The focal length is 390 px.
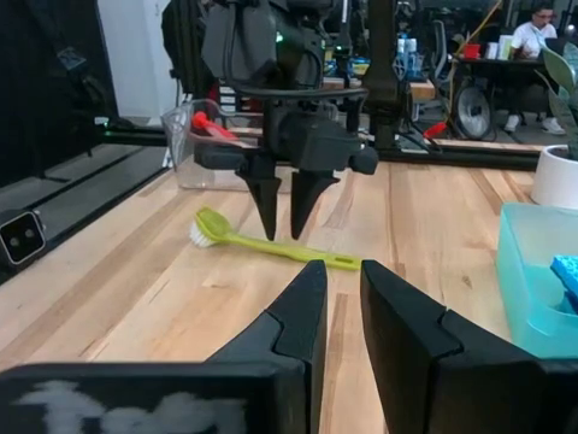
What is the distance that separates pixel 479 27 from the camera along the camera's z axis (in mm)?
3428

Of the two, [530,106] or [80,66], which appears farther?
[530,106]

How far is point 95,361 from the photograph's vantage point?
30.3 cm

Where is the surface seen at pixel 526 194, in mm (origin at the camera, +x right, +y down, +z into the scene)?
(370, -35, 583)

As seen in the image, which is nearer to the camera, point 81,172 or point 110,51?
point 81,172

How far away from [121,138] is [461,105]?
11.336ft

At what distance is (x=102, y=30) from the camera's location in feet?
11.622

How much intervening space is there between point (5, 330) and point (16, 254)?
0.093 m

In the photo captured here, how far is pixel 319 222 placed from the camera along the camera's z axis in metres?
0.506

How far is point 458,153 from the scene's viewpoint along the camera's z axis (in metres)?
0.715

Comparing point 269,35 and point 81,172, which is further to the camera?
point 81,172

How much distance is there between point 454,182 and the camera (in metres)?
0.627

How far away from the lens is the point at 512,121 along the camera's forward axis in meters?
3.650

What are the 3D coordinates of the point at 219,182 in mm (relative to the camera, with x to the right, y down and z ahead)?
(-104, -52, 604)

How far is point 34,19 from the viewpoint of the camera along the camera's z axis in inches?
114.79

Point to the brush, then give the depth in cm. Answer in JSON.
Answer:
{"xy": [273, 248], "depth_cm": 43.5}

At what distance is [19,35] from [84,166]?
3.306 feet

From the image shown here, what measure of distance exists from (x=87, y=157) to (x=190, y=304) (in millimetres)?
3676
